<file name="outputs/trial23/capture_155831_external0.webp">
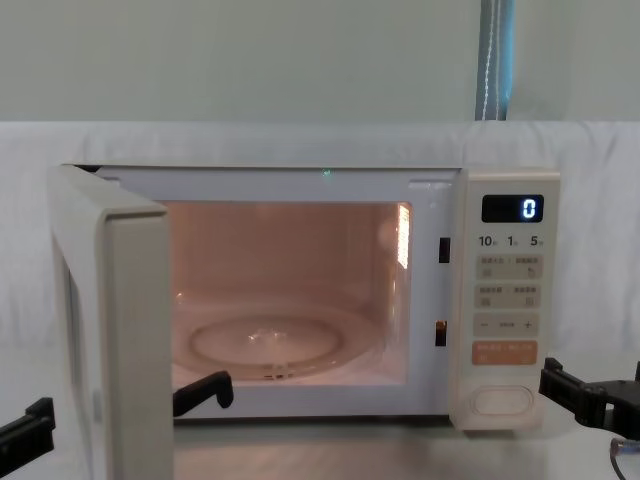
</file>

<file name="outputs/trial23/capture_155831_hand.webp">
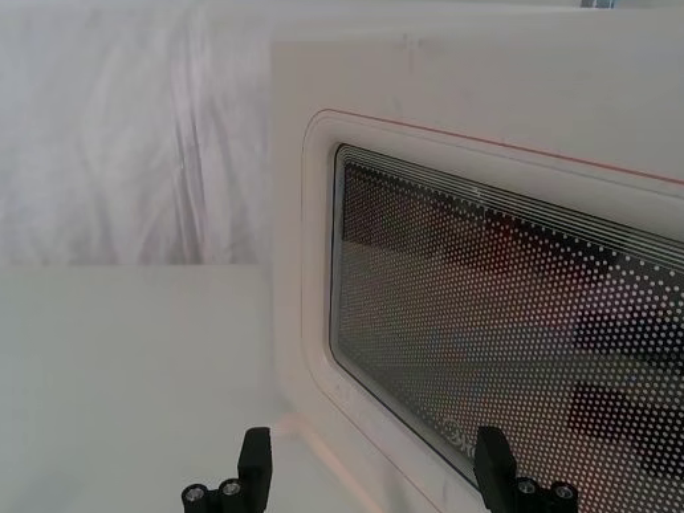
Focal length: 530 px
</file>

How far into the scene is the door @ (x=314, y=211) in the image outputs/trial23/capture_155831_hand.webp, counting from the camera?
About 289 mm.
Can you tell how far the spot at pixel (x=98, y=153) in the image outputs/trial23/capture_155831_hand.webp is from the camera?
About 640 mm from the camera.
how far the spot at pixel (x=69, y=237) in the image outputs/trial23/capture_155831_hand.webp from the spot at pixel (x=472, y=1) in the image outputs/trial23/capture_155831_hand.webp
About 700 mm apart.
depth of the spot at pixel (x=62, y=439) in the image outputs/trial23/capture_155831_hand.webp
Around 347 mm.
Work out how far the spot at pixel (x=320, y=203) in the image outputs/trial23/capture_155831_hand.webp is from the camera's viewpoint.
Somewhere near 283 mm.
